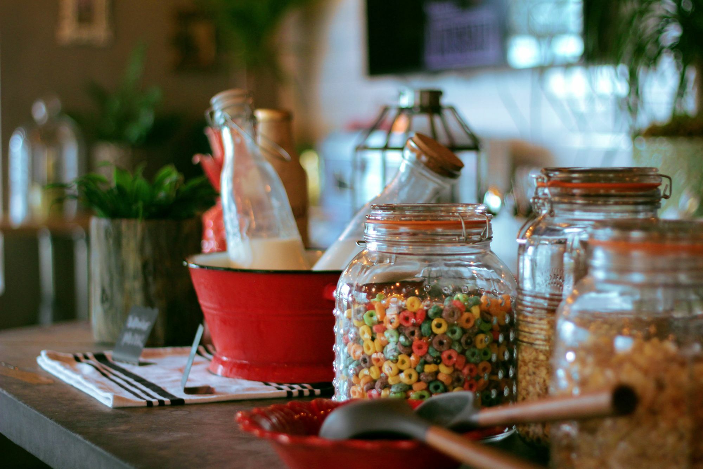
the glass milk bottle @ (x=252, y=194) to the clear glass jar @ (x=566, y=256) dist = 0.4 metres
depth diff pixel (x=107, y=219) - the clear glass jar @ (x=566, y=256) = 0.5 metres
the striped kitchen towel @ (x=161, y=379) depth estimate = 1.3 metres
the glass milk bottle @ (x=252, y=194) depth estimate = 1.3 metres
